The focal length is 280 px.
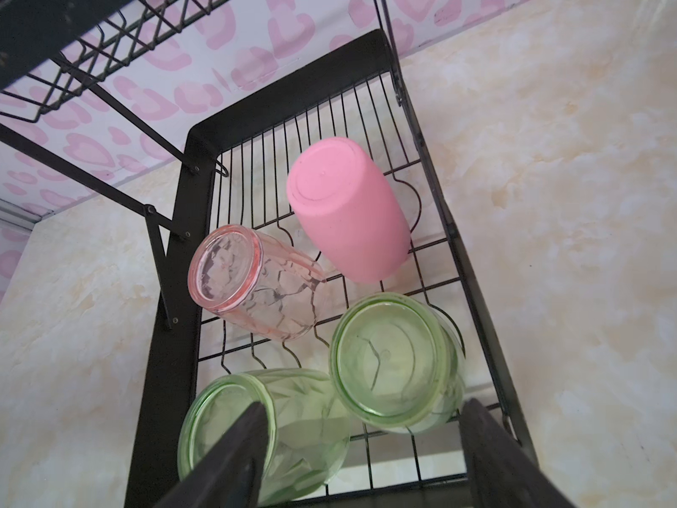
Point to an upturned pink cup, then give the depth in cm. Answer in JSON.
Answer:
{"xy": [348, 220], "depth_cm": 18.4}

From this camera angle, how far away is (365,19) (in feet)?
1.26

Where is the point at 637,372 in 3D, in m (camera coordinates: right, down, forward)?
(0.207, 0.076, 0.178)

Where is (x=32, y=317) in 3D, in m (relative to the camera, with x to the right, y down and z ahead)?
(-0.515, 0.100, 0.525)

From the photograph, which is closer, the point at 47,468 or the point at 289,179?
the point at 289,179

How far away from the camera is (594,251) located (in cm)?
21.4

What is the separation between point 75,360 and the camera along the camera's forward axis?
0.43 m

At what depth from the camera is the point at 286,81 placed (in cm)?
36.1

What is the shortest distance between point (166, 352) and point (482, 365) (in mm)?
281

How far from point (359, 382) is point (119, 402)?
371mm

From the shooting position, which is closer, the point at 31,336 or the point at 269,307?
the point at 269,307

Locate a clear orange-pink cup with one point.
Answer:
[255, 286]

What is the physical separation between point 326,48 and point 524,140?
0.992 feet

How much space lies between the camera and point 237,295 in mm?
203

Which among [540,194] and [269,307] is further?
[540,194]

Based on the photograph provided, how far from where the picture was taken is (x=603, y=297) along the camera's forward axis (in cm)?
20.1

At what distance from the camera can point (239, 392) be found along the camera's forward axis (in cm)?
17.5

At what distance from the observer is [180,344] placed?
0.30 metres

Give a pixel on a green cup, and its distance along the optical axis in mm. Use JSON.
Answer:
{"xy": [308, 418], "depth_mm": 177}

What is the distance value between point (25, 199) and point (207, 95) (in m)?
0.50
